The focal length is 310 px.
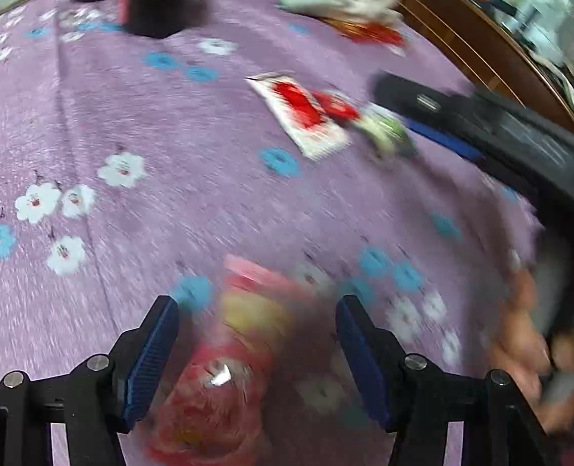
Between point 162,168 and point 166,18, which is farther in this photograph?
point 166,18

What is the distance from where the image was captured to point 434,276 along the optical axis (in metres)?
0.186

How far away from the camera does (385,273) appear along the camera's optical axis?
173 millimetres

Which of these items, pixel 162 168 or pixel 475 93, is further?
pixel 162 168

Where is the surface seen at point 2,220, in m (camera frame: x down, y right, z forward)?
(-0.005, -0.140, 0.106)

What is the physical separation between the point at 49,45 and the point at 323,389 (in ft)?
0.982

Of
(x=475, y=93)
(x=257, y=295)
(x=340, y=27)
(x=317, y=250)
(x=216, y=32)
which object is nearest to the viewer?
(x=475, y=93)

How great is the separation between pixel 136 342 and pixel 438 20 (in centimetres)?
107.7

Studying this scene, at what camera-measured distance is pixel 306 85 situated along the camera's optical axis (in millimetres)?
222

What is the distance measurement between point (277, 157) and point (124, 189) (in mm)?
89

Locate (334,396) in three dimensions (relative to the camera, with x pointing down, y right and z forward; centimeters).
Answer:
(7.8, 2.4, 13.3)

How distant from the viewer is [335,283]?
0.522 feet

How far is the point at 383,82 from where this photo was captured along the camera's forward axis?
0.137 meters

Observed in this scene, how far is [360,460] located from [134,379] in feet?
0.391

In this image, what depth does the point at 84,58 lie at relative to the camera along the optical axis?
16.1 cm

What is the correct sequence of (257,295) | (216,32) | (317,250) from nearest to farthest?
(257,295) < (317,250) < (216,32)

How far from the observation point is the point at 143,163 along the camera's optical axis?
149mm

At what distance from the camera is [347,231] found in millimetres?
175

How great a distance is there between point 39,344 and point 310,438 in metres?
0.127

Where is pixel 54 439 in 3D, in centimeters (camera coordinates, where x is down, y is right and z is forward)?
(8.8, -9.3, 8.0)

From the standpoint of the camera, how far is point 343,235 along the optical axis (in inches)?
6.83

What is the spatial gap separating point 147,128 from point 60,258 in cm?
8.8
